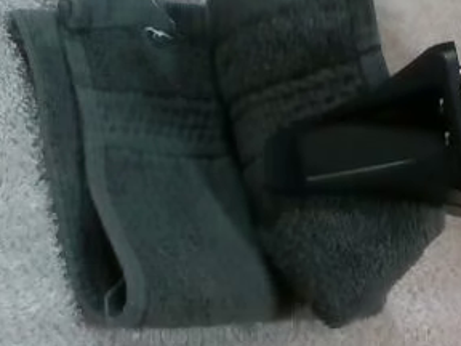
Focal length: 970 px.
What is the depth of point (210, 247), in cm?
37.5
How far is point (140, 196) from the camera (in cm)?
36.5
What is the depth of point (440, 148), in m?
0.319
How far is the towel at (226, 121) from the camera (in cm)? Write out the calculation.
Physical size ~ 13.3 cm
Opposite edges: (201, 6), (271, 317)
Apparent size = sqrt((271 - 201)**2 + (317 - 6)**2) = 319 px
Depth = focal length * physical size / apparent size = 970 * 13.3 / 319 = 40.4 cm
